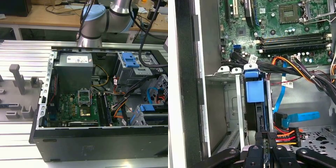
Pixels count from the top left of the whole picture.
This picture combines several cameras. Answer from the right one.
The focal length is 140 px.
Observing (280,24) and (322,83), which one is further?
(280,24)

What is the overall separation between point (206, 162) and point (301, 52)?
0.28m

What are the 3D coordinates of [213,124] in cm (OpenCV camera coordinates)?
(-6.4, 6.7, 23.2)

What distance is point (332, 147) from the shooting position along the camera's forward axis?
0.734ft

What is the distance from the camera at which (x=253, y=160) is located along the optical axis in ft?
0.30

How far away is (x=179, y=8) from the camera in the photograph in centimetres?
16.3

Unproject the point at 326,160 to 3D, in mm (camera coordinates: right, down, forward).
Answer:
(49, 50, 87)

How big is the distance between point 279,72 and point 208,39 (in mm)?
139

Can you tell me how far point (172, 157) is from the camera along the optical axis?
347 millimetres

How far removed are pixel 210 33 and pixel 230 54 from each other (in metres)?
0.05

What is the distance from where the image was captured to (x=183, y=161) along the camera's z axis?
34.4 centimetres

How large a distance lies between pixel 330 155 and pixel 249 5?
0.28 m

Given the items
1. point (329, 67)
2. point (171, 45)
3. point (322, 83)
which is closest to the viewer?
point (322, 83)

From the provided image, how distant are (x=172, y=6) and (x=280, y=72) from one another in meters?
0.32

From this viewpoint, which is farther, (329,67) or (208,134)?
(329,67)

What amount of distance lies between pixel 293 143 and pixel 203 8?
9.76 inches

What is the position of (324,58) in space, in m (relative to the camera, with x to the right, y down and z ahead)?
(0.158, -0.056, 0.298)

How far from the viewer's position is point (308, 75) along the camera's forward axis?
24.6 centimetres

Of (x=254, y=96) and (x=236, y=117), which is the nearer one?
(x=254, y=96)

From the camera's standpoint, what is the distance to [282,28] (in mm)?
308

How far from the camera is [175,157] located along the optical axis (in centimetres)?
34.6

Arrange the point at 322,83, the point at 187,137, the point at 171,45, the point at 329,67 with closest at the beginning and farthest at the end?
the point at 187,137
the point at 322,83
the point at 329,67
the point at 171,45

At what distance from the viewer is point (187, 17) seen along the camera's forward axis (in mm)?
163
